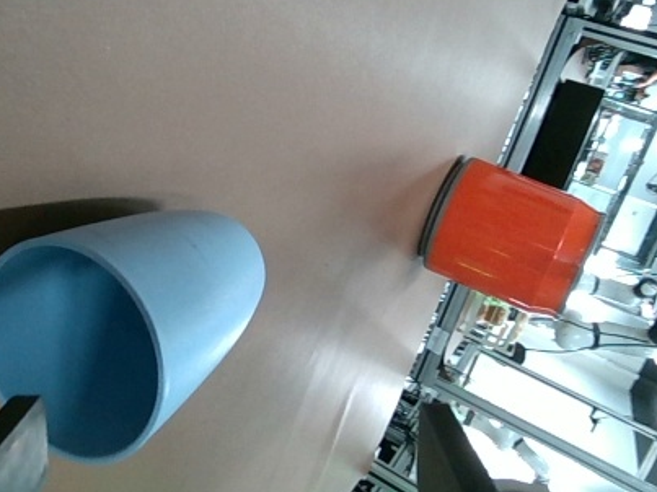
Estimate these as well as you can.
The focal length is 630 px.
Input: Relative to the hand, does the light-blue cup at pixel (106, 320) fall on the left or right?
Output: Left.
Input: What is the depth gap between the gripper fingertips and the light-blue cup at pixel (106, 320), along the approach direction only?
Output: 97 mm.
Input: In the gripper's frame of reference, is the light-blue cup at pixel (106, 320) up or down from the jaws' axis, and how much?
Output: Up 3 mm.
